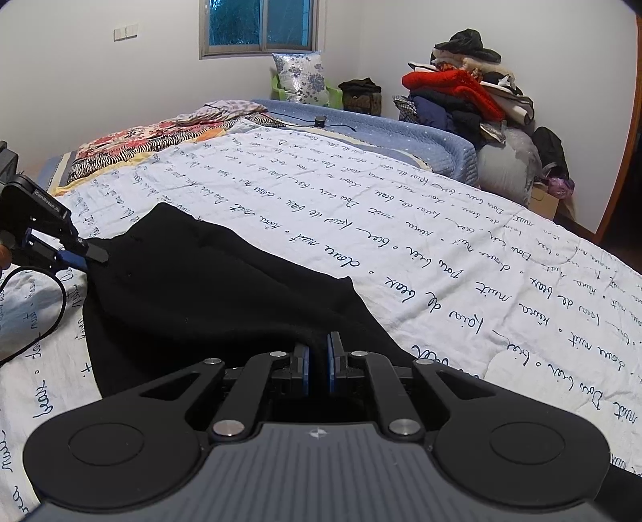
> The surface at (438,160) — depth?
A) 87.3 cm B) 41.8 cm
A
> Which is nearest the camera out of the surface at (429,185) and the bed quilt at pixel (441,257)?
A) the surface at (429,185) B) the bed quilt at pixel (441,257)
B
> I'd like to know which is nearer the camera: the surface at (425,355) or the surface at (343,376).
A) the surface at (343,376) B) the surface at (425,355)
A
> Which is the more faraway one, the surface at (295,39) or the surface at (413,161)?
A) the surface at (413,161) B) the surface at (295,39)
B
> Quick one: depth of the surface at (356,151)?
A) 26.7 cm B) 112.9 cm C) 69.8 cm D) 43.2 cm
C
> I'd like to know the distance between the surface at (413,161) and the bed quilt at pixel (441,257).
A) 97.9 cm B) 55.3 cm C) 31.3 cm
B
